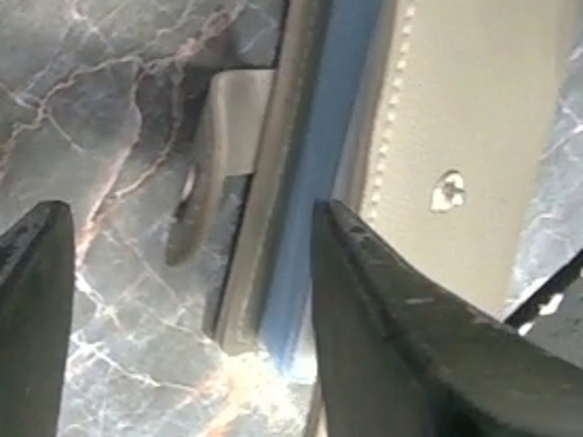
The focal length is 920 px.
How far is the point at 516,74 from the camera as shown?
0.575 ft

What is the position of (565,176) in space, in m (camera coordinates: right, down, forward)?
(0.072, -0.012, 0.253)

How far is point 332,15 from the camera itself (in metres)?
0.167

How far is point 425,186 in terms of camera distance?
0.168 metres

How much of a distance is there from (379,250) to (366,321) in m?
0.019

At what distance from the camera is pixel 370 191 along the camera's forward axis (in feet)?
0.519

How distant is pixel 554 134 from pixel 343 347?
142mm

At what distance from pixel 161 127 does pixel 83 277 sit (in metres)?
0.032

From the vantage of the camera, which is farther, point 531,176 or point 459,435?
point 531,176

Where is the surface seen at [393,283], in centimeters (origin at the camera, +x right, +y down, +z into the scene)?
(1.1, 0.7, 10.9)

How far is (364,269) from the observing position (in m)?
0.113

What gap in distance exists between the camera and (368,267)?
0.114 meters

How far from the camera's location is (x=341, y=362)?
0.403 feet

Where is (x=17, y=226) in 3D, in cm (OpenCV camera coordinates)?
(-3.9, 0.1, 12.8)

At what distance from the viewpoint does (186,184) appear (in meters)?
0.175

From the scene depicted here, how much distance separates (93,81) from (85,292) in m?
0.042

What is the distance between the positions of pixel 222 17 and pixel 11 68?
0.134ft

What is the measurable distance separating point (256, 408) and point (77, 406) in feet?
0.159

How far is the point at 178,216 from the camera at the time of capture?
0.582 feet
